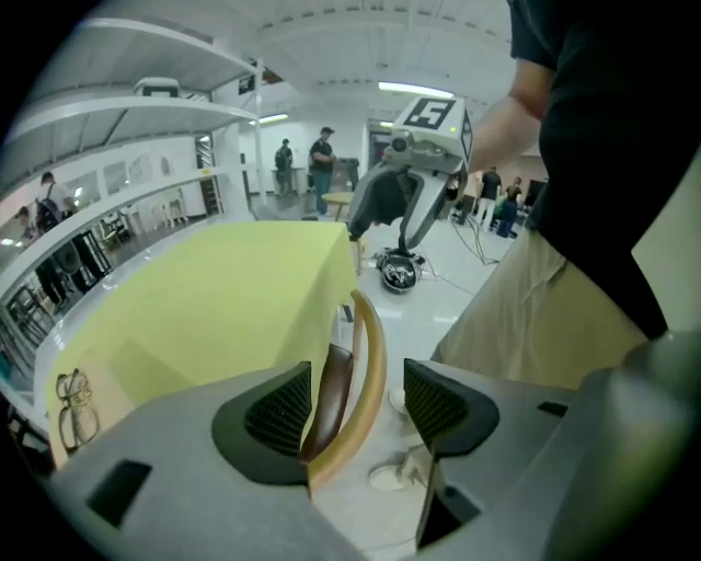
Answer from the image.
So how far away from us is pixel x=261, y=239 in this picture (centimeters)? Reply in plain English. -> From the viewpoint of this photo, pixel x=261, y=239 is 42.0 cm away.
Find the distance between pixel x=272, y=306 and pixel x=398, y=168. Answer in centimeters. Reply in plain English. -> The distance of pixel x=272, y=306 from pixel x=398, y=168 is about 25.2 cm.
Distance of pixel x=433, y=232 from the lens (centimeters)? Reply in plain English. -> Pixel x=433, y=232 lies at roughly 289.1 cm from the camera.
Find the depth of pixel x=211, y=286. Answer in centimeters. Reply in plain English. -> Seen from the camera, pixel x=211, y=286 lies at a depth of 25.3 cm.
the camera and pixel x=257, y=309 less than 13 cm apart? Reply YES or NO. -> NO
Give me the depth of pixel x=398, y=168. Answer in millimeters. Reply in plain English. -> The distance between the lens and pixel x=398, y=168 is 174 mm.
